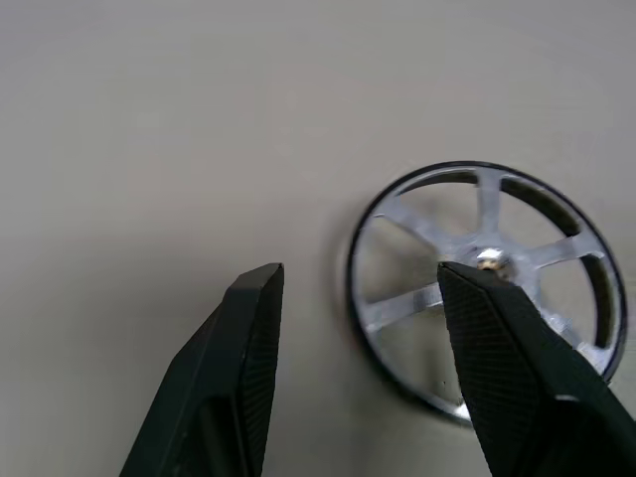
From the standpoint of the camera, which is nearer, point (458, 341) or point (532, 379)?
point (532, 379)

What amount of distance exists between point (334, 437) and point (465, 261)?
0.195 feet

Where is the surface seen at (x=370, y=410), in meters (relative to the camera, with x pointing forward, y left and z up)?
(0.106, -0.014, -0.047)

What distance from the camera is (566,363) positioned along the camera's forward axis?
0.061 meters

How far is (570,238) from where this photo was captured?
117 millimetres

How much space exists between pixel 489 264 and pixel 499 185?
0.031m

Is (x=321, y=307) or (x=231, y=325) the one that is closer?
(x=231, y=325)

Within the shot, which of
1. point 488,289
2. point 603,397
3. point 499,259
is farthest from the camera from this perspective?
point 499,259

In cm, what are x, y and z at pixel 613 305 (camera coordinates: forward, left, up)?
(10.9, -8.3, -1.9)

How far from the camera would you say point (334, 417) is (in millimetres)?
102

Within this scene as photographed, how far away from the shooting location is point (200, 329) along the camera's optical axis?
0.071 m

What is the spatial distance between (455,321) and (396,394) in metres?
0.027

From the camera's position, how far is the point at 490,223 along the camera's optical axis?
0.383 feet

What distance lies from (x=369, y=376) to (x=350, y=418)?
0.046 ft

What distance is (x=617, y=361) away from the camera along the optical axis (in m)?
0.099

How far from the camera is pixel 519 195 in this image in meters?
0.131

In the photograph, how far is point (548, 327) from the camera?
0.220 feet

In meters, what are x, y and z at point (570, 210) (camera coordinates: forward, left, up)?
(0.121, -0.079, 0.009)

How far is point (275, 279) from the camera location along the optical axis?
0.113 m

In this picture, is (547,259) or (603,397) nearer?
(603,397)

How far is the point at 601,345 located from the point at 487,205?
50 millimetres

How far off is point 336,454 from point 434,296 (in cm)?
4.7

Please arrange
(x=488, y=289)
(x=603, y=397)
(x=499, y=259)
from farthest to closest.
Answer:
(x=499, y=259), (x=488, y=289), (x=603, y=397)
